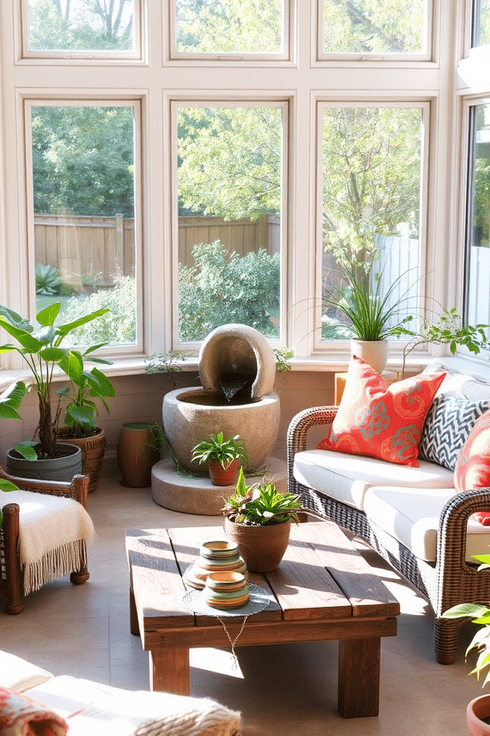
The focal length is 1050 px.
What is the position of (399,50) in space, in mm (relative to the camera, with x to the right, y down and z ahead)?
(914, -1873, 6240)

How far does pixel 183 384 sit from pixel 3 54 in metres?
2.18

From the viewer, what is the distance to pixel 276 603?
3.36 metres

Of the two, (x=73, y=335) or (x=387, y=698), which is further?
(x=73, y=335)

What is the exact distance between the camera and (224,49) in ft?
20.3

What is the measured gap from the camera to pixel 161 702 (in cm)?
227

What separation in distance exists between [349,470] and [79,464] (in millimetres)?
1480

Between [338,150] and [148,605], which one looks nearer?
[148,605]

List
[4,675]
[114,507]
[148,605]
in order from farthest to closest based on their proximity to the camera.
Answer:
[114,507]
[148,605]
[4,675]

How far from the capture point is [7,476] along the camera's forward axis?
4.96 m

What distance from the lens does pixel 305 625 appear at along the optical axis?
11.0ft

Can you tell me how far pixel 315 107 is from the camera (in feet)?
20.4

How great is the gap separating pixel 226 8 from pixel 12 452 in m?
2.85

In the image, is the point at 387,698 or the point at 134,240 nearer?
the point at 387,698

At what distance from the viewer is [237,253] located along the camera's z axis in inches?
253

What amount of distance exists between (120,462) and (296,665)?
2.57 meters

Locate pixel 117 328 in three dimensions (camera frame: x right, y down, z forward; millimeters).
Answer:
(-779, -239, 6420)

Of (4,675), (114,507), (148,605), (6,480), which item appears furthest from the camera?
(114,507)

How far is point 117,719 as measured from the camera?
2196mm

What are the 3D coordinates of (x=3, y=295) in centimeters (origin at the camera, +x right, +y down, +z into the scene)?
(-140, -42, 610)

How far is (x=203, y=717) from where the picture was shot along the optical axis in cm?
217

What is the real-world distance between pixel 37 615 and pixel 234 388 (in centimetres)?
219

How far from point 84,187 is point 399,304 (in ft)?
6.65
